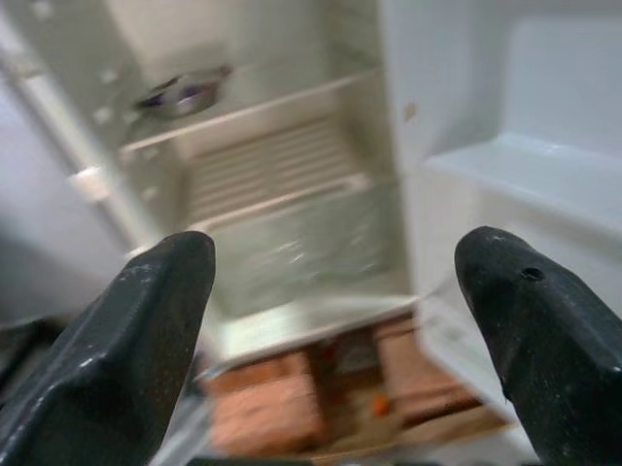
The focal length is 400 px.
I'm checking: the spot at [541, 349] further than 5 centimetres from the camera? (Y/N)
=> Y.
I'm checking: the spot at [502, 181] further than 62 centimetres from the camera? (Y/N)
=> N.
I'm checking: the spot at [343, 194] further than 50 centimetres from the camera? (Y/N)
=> Y.
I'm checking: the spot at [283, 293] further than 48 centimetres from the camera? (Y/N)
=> Y.
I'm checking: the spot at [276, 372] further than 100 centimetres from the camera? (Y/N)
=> N.
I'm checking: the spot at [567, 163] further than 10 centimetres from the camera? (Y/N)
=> Y.
